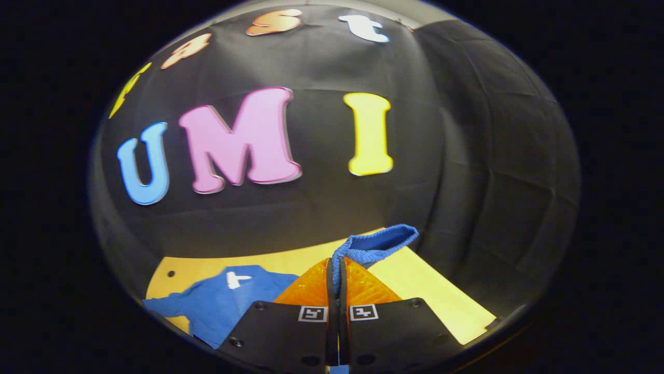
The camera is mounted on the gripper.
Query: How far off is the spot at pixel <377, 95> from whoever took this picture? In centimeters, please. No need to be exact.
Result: 41 cm
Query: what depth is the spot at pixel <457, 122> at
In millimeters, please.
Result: 482 mm
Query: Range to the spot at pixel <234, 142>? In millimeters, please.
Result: 369 mm
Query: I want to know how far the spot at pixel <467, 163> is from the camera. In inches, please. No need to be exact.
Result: 20 in
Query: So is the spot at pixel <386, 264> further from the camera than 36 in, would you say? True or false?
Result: false
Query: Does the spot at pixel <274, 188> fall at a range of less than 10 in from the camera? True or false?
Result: false
